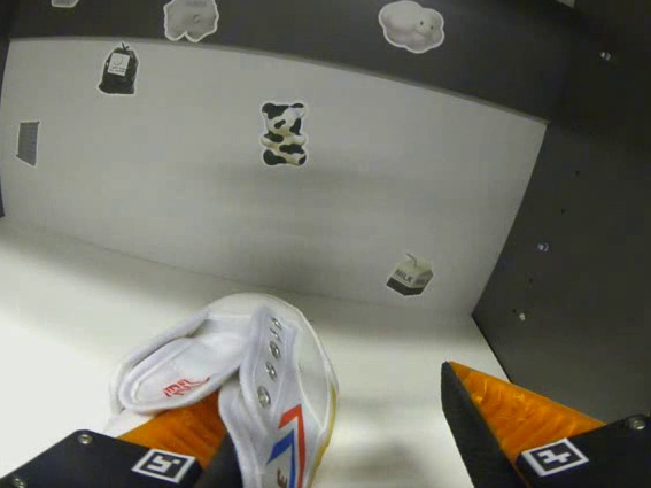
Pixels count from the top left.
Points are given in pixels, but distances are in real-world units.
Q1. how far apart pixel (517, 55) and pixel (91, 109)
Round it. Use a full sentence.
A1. The actual distance between pixel (517, 55) and pixel (91, 109) is close to 35 cm.

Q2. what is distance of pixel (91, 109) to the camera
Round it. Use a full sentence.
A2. The estimated depth of pixel (91, 109) from the camera is 24 cm.

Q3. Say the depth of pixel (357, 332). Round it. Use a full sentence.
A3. Pixel (357, 332) is at a depth of 29 cm.

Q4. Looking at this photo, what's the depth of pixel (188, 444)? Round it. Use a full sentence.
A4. From where the picture was taken, pixel (188, 444) is about 9 cm away.

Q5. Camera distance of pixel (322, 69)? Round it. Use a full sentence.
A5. The distance from the camera to pixel (322, 69) is 23 cm.

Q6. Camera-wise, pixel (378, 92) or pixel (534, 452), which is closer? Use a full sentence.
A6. From the camera's viewpoint, the closer of pixel (378, 92) and pixel (534, 452) is pixel (534, 452).

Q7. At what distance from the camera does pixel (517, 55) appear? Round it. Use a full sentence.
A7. The camera sees pixel (517, 55) at a depth of 22 cm.

